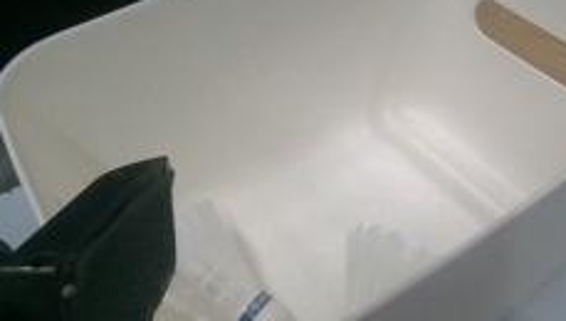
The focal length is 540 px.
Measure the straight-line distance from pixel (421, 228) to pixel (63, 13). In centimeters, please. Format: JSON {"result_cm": 107.2}
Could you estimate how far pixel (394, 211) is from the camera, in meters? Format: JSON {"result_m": 0.339}
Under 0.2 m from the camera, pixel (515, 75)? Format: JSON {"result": false}
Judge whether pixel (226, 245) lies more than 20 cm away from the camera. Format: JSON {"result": true}
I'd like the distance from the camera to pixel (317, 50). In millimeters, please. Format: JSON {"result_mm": 332}
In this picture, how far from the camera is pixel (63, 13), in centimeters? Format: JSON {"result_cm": 117.7}
